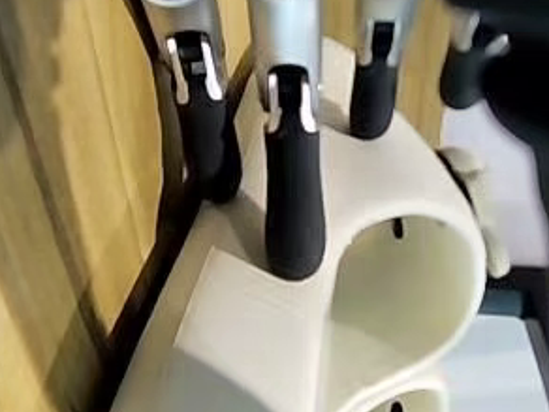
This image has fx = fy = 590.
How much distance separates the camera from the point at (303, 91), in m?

Around 0.126 m

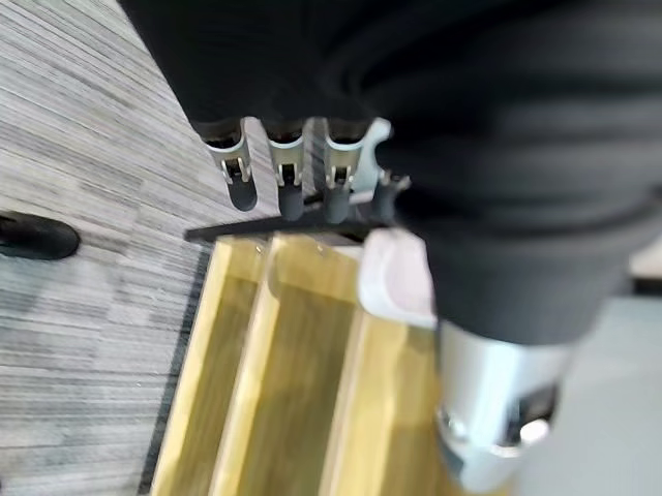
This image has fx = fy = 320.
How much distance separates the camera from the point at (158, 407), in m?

Around 0.633 m

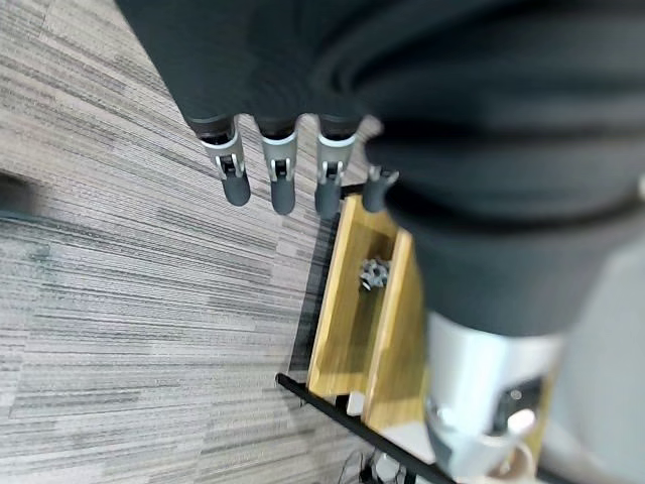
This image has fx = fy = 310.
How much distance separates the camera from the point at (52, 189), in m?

Around 0.511 m

